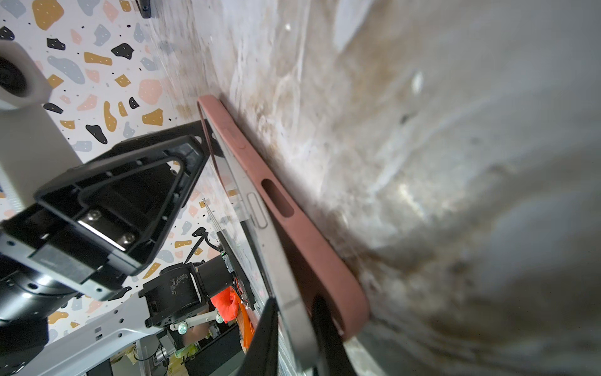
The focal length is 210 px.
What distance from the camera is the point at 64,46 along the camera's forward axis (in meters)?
0.462

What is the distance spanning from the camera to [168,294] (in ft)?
1.172

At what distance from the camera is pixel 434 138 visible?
0.118 ft

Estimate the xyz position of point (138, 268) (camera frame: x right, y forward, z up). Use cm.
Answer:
(-9.9, 13.2, -4.9)

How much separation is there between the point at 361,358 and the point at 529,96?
0.100 meters

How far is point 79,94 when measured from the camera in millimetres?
491

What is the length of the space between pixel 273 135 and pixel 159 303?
15.58 inches

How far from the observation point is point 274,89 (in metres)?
0.074

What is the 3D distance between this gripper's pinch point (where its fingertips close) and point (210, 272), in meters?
0.367

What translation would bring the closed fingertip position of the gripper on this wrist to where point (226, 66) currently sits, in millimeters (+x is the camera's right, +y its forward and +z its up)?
(-35, 13, 107)

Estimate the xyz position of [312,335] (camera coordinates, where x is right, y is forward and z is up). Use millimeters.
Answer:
(4, 61, -40)

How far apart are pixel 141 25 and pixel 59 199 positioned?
23.81 inches

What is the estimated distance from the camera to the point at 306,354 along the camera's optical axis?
61 millimetres

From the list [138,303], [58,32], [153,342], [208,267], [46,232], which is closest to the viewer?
[46,232]

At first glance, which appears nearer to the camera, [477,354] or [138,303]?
[477,354]

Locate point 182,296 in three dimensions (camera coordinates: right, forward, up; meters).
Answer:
(-0.196, 0.362, -0.177)

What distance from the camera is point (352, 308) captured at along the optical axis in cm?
6.6

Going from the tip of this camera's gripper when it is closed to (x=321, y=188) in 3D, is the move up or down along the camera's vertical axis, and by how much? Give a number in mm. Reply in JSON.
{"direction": "up", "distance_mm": 50}

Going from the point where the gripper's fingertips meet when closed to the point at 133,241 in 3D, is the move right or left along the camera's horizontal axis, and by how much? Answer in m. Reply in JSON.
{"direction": "left", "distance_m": 0.100}

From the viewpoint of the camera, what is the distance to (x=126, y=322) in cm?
32.5

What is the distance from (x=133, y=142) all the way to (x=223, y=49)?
114 millimetres

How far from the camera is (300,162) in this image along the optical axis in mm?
76

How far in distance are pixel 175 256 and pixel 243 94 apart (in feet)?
2.428

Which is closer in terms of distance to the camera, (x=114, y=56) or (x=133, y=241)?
(x=133, y=241)

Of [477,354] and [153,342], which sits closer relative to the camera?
[477,354]

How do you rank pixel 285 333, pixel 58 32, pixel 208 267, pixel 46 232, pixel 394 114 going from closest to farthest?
1. pixel 394 114
2. pixel 285 333
3. pixel 46 232
4. pixel 208 267
5. pixel 58 32

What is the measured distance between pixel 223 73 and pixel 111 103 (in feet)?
1.977
